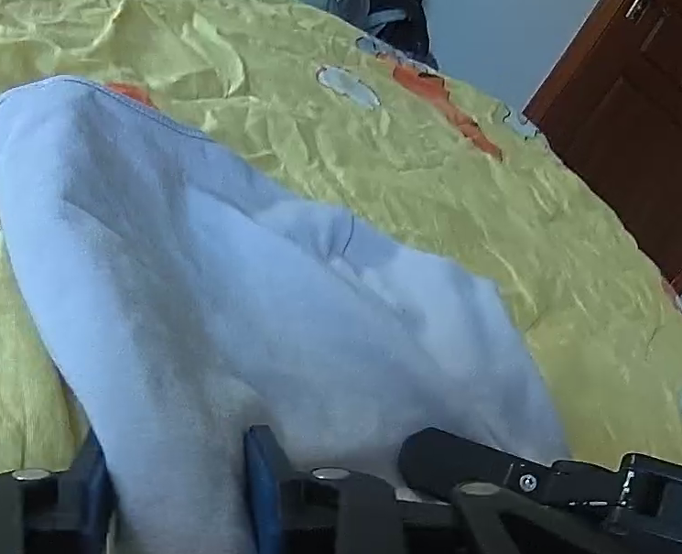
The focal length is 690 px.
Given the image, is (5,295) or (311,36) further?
(311,36)

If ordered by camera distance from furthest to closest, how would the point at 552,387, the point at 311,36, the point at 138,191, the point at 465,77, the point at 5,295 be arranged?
the point at 465,77 > the point at 311,36 > the point at 552,387 > the point at 138,191 > the point at 5,295

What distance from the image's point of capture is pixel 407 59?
730 mm

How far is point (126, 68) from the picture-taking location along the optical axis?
34.2cm

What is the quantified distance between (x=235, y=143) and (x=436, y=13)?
184.1 cm

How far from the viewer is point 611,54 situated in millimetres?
1991

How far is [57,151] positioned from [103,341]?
75 mm

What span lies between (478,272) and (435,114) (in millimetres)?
262

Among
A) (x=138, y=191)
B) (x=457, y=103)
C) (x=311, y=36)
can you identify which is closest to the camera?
(x=138, y=191)

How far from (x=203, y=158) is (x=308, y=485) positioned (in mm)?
168

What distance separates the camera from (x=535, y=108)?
6.932 ft

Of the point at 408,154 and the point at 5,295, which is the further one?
the point at 408,154

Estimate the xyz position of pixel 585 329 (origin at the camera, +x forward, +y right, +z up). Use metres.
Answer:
(0.433, 0.163, -0.033)

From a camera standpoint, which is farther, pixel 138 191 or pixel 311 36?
pixel 311 36

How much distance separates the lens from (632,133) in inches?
83.00

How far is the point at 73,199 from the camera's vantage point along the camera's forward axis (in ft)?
0.558

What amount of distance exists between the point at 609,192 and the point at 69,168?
2281mm

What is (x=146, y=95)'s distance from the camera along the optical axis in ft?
1.056

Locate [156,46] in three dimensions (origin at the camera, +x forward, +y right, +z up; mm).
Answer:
(387, -106, 140)

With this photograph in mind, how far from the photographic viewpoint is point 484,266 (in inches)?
16.04

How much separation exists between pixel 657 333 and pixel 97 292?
50.4 cm

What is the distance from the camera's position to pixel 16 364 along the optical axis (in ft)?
0.537

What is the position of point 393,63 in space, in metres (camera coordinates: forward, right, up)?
(0.668, 0.058, 0.212)
